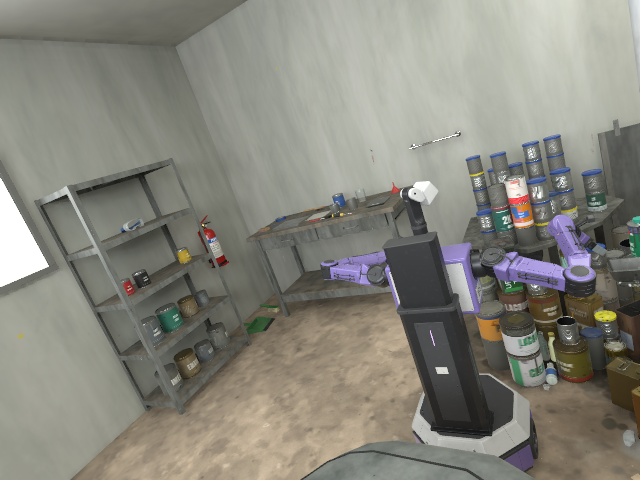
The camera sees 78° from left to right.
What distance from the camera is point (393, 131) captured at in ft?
11.155

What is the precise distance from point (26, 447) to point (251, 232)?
271.6 cm

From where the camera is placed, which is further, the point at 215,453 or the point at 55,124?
the point at 55,124

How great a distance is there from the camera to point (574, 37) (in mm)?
2640

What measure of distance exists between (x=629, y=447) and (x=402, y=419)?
989 mm

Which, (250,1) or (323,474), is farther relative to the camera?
(250,1)

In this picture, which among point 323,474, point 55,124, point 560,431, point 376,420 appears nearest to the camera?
point 323,474

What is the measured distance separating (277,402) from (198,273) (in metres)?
1.660

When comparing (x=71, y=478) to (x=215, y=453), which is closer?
(x=215, y=453)

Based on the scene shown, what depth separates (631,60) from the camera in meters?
2.558

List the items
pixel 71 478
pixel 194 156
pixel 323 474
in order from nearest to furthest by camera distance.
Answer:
pixel 323 474
pixel 71 478
pixel 194 156

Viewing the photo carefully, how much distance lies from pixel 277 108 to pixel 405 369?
104.25 inches

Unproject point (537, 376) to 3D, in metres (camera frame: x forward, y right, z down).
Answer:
(2.028, 1.126, 0.707)

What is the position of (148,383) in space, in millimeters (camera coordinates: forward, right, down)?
(3210, -1406, 1176)

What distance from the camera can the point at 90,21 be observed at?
2.911 m

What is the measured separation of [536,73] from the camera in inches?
110.42

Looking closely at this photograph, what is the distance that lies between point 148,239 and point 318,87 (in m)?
2.029

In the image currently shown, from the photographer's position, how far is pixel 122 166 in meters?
3.328

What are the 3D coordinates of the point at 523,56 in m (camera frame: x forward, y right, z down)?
(2.801, 1.455, -1.312)

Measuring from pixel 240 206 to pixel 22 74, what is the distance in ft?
7.284

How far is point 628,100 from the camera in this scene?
263.9 cm

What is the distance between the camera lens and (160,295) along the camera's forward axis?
3.436 metres

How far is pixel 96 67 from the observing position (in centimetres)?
327.4
